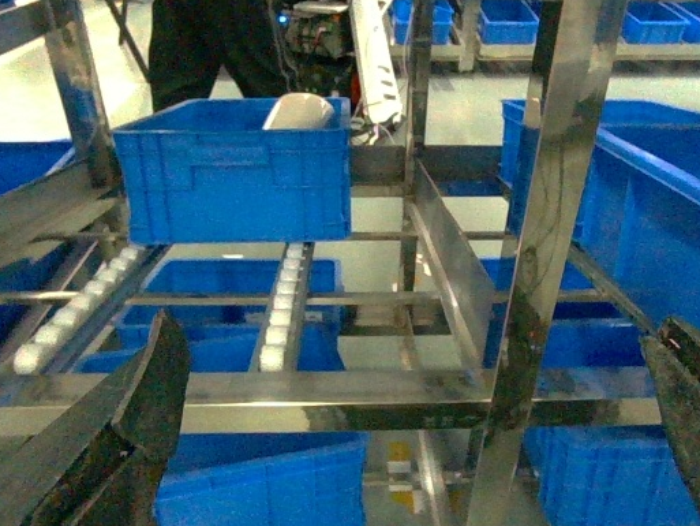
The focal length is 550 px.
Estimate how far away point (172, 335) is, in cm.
9.3
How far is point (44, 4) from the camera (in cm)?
92.5
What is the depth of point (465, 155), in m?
1.185
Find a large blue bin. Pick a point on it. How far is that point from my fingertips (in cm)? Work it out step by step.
Where the fingertips would meet: at (423, 344), depth ≈ 10.0 cm
Large blue bin: at (212, 176), depth ≈ 74.5 cm
Forward = object depth − fingertip depth = 74.5 − 10.0 = 64.5 cm
Right of the fingertips ≈ -23.0 cm
Down from the fingertips ≈ -8.1 cm
Distance = √(forward² + right² + down²) = √(64.5² + (-23.0)² + (-8.1)²) = 69.0 cm
